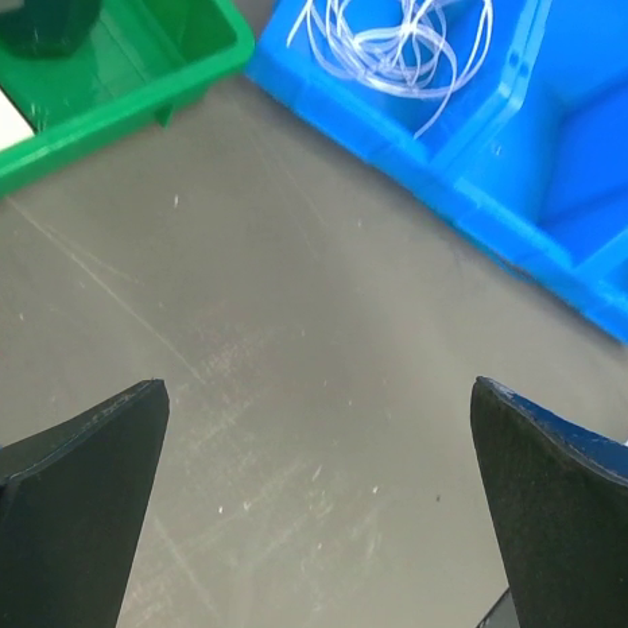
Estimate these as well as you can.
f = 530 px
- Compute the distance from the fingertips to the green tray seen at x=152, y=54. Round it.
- 31 cm
